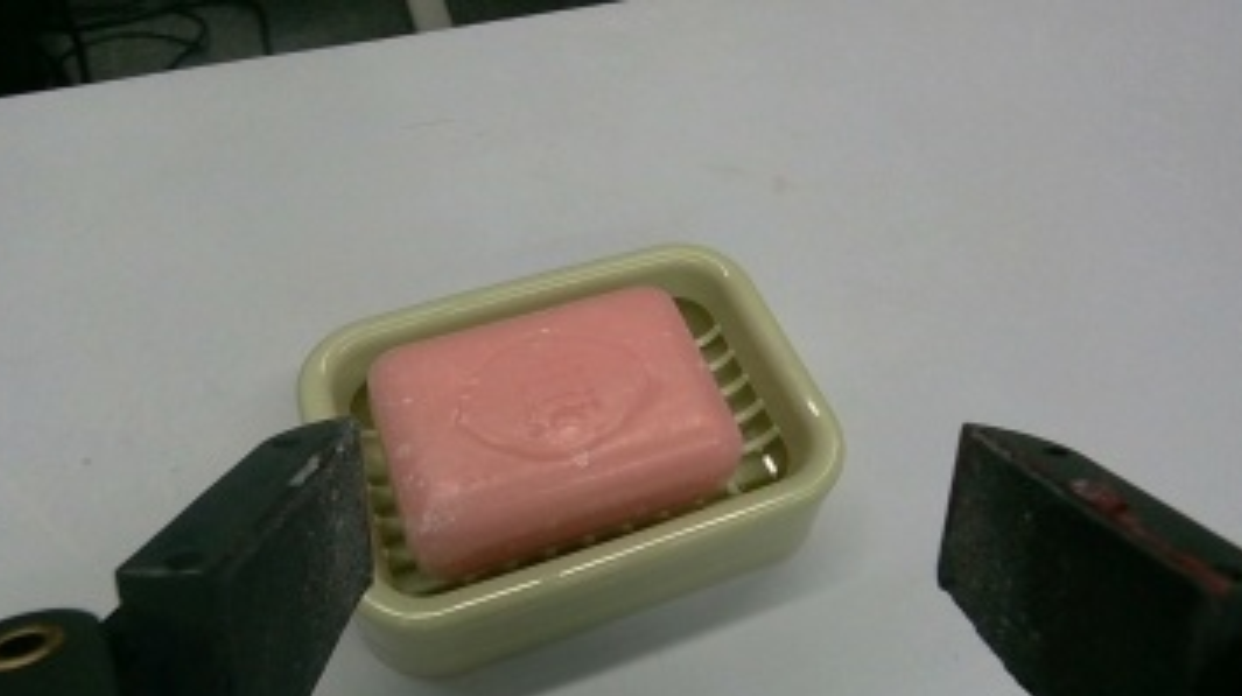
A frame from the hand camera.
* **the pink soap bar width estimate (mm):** 74
